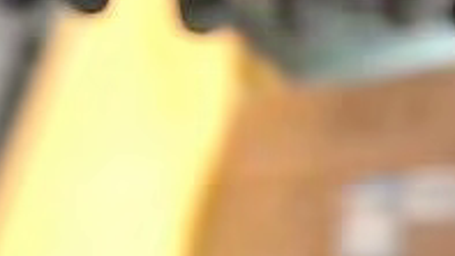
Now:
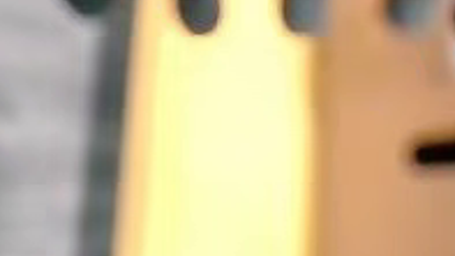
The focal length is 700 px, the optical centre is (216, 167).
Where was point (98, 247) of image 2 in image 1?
out of view
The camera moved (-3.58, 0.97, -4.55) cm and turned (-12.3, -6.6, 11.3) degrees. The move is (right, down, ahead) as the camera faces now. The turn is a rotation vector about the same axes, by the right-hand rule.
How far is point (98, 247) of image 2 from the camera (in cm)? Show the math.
Match in image 1: out of view, so can't triangulate
Depth ≈ 69.3 cm
